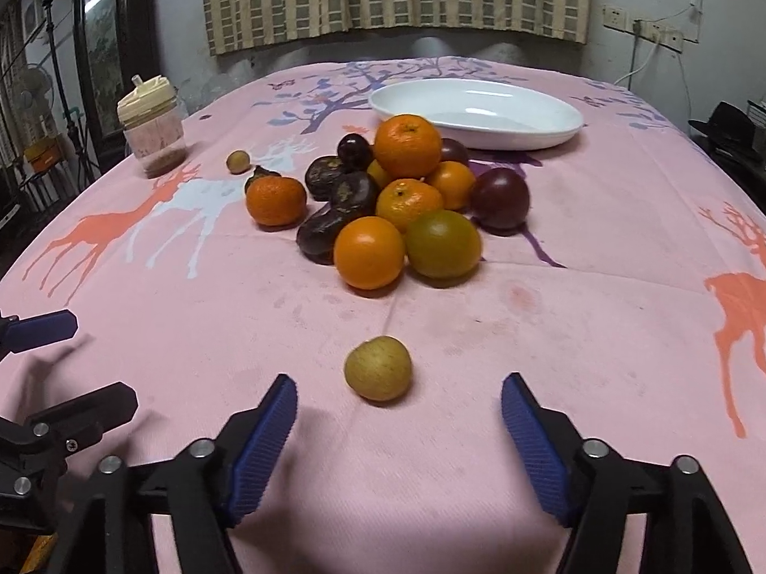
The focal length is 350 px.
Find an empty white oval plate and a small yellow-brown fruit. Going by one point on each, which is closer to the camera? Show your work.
Empty white oval plate: at (477, 113), depth ≈ 40.5 cm
Small yellow-brown fruit: at (378, 367), depth ≈ 12.7 cm
Compare the depths: 12.7 < 40.5
Closer: small yellow-brown fruit
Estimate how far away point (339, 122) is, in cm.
39.4
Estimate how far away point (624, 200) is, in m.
0.247
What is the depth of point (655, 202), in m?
0.244
